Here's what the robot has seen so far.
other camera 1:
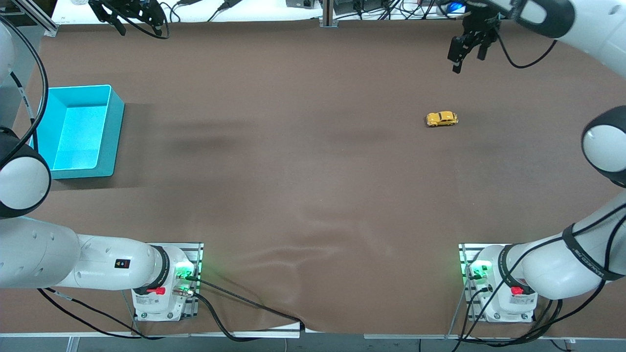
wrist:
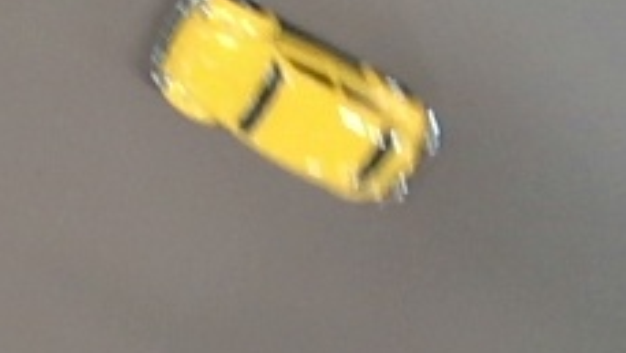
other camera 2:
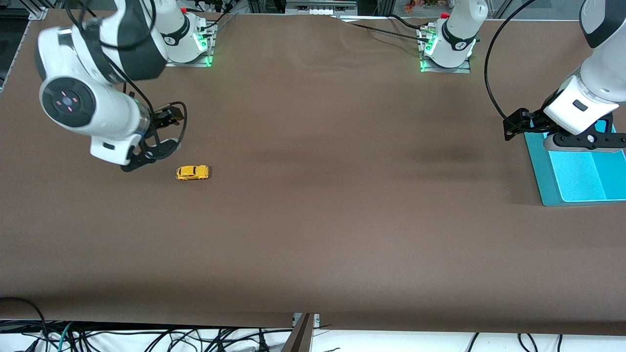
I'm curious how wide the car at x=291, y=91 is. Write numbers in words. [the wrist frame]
five centimetres
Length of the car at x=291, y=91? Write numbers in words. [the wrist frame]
eleven centimetres
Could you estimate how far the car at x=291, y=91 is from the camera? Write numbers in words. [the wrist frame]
thirty-eight centimetres
